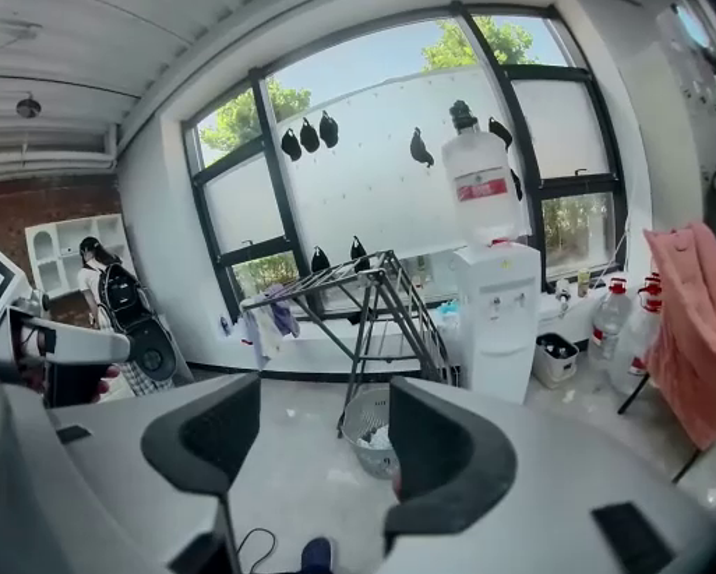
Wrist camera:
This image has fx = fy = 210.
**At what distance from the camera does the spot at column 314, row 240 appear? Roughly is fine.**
156 centimeters.

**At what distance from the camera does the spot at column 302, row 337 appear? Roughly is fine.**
146 centimeters.

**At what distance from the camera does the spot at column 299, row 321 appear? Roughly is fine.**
173 centimeters.

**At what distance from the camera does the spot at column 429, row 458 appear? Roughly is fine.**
7 centimeters.

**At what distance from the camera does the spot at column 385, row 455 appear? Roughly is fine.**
69 centimeters.

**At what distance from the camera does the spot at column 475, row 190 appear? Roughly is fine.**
73 centimeters.

